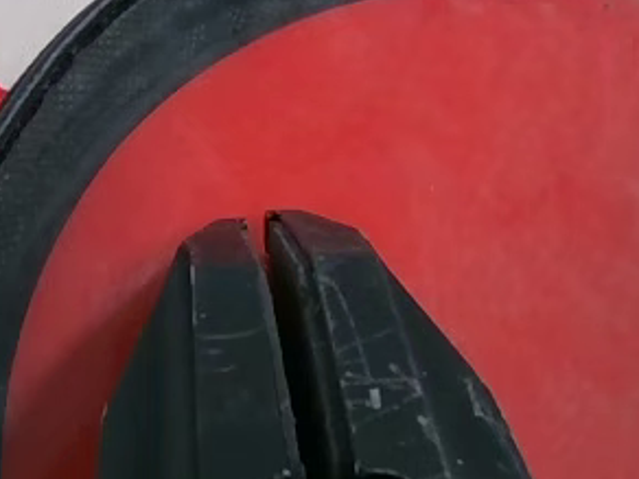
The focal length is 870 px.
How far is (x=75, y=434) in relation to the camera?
0.294 ft

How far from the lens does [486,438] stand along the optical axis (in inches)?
2.68

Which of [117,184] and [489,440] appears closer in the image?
[489,440]

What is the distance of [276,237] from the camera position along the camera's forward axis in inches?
3.82

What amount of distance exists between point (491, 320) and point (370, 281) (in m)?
0.03

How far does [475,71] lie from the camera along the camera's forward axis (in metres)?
0.13

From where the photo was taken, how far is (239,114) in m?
0.12

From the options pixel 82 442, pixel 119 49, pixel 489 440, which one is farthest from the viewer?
pixel 119 49

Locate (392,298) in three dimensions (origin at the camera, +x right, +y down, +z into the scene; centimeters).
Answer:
(0.6, 0.5, 8.1)

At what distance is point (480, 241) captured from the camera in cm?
11.7

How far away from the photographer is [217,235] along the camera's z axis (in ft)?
0.32

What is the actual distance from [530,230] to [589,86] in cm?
3.0

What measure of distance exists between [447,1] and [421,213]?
3.9 cm

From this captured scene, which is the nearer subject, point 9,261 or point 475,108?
point 9,261

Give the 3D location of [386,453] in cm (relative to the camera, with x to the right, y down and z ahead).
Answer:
(0.4, 1.5, 6.4)

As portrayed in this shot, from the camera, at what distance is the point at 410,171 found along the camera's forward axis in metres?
0.12

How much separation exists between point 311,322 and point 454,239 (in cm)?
4.4

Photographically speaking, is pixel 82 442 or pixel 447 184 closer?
pixel 82 442

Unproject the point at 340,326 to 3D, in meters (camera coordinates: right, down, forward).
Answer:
(0.001, 0.007, 0.075)

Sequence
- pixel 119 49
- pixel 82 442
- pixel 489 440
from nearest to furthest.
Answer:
pixel 489 440 → pixel 82 442 → pixel 119 49

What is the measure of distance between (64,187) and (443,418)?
0.192 ft

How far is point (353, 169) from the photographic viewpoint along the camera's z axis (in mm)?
118
